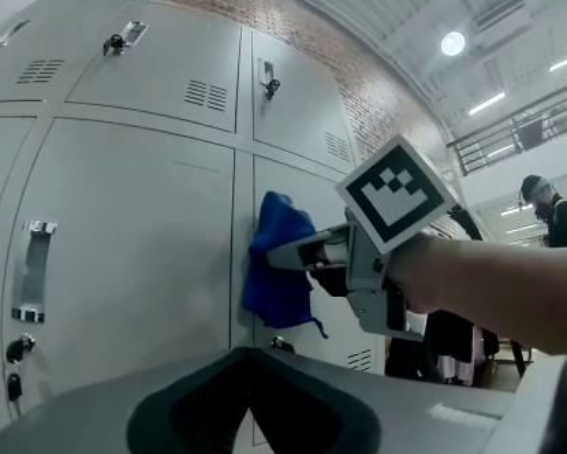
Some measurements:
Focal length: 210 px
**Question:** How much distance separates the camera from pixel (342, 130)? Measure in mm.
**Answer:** 504 mm.

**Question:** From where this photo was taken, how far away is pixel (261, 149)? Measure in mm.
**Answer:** 330 mm.

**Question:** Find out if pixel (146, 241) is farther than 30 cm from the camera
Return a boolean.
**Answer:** False

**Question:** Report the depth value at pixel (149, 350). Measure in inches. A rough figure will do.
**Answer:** 6 in.

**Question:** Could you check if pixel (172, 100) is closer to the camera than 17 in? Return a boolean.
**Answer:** True

